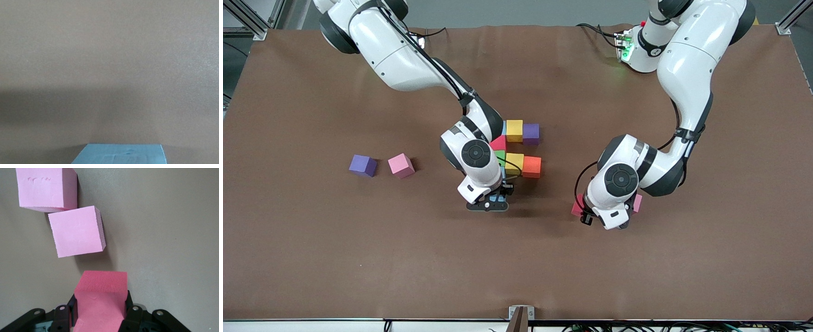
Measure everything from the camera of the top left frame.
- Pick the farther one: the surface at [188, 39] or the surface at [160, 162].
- the surface at [188, 39]
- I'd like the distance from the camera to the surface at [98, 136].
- about 191 mm
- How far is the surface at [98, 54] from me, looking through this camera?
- about 191 mm
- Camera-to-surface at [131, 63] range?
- about 187 mm
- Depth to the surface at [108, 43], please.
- about 190 mm
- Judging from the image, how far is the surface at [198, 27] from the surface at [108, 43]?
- about 72 mm
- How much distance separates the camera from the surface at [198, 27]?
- about 180 mm
